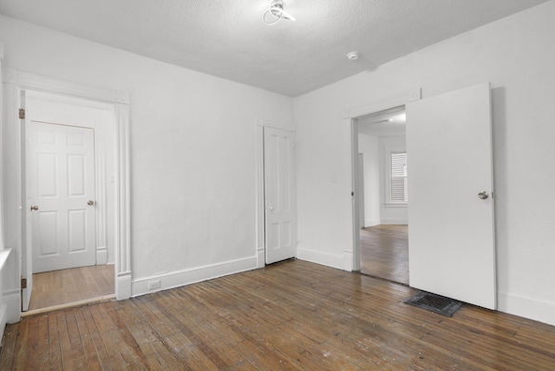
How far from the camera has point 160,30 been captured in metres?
2.76

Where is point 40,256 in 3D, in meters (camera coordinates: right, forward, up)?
(-3.28, 3.97, -0.99)

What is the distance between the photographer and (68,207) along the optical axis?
13.8 feet

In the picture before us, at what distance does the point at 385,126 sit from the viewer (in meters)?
7.46

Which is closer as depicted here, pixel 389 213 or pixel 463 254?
pixel 463 254

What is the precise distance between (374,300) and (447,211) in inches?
46.0

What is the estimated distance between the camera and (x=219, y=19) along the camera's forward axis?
2.58 m

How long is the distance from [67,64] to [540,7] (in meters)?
4.31

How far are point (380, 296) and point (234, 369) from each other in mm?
1811

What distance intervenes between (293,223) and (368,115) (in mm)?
2006

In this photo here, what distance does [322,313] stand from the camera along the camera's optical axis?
269cm

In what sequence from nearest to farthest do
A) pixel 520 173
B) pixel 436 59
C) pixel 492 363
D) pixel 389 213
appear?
1. pixel 492 363
2. pixel 520 173
3. pixel 436 59
4. pixel 389 213

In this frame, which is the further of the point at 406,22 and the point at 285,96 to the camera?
the point at 285,96

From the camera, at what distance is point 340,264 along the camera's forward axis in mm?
4079

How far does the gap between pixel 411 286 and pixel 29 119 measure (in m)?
5.31

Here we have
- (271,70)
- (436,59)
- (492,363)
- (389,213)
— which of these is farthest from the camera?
(389,213)

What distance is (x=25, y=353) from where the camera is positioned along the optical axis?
206 cm

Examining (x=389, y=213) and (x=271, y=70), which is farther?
(x=389, y=213)

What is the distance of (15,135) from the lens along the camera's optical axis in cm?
255

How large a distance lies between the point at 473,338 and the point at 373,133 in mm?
6825

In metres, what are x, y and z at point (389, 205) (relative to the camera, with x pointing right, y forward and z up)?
(3.29, 8.55, -0.58)

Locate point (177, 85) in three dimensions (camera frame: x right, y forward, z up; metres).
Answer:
(-1.22, 3.53, 1.22)

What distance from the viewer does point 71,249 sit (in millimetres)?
4211
